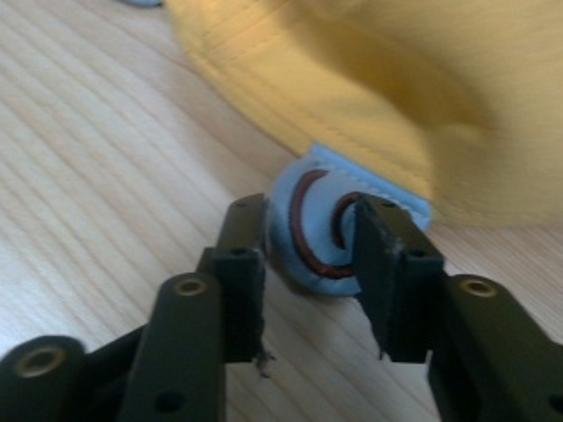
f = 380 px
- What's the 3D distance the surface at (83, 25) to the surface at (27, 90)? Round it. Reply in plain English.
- Around 3 centimeters.
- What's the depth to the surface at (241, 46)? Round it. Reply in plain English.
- 12 centimeters from the camera.
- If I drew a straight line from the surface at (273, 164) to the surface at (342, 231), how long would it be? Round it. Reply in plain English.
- Close to 4 centimeters.
